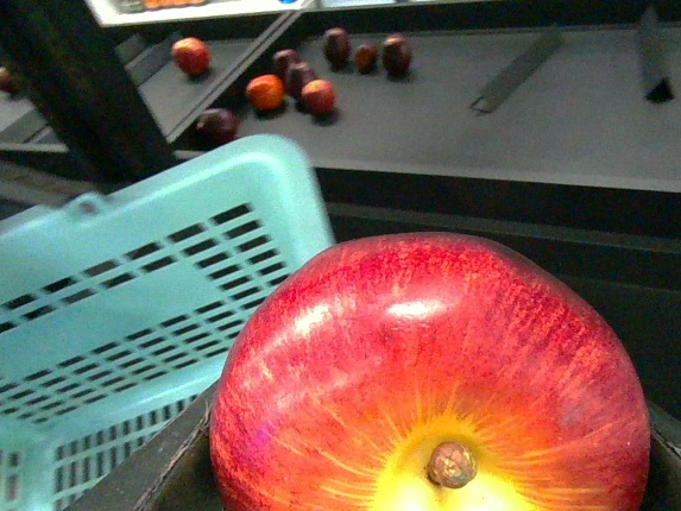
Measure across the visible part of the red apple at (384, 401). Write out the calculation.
Real size ≈ 6.6 cm
Endpoints: (216, 401), (644, 401)
Apparent size = 644 - 216 = 428 px
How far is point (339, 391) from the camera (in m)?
0.06
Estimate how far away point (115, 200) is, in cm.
26.3
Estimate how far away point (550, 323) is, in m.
0.07
